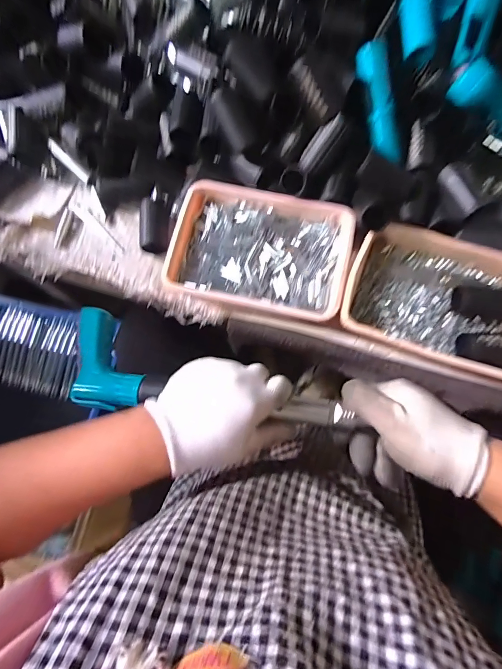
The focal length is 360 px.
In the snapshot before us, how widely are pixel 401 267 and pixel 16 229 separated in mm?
483

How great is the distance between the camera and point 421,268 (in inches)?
16.98

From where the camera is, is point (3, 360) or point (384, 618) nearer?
point (384, 618)

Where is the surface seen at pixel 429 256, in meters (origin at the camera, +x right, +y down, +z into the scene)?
(0.210, -0.092, 0.427)

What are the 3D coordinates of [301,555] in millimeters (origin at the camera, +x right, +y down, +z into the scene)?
(35, 152, 249)

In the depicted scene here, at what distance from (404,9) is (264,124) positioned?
18.9cm

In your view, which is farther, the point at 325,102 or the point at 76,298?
the point at 76,298

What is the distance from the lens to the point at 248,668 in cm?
16.3

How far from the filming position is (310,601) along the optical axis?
0.21m

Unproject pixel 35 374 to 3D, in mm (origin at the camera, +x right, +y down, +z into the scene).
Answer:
(-429, 79, 721)

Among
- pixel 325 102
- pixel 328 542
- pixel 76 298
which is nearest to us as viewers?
pixel 328 542

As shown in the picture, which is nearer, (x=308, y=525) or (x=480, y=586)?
(x=308, y=525)

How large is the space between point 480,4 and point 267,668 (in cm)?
56.3

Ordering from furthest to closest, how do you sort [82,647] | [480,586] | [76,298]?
[480,586] → [76,298] → [82,647]

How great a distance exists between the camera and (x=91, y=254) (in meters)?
0.46

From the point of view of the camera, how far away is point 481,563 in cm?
79.5

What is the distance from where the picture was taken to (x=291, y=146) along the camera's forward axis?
0.41 meters

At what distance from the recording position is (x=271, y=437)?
31.8 cm

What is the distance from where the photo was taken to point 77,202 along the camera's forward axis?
478mm

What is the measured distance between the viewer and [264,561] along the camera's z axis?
24.3cm

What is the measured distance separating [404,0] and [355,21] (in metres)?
0.07

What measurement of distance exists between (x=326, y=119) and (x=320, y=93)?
24mm

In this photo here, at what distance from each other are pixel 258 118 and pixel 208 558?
42.5 centimetres
